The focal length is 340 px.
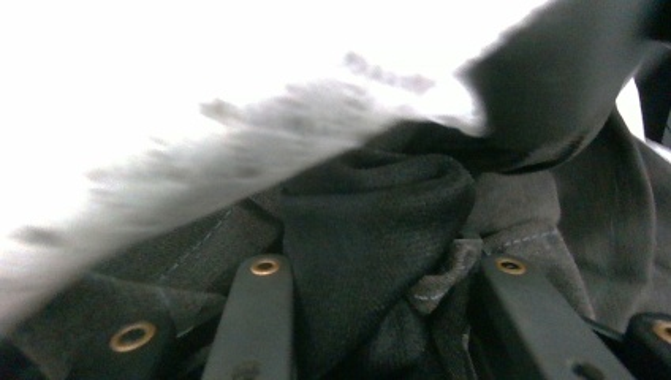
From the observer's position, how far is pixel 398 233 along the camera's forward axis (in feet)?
0.264

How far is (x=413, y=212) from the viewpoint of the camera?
0.262 ft

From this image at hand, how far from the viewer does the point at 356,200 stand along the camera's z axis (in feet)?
0.269
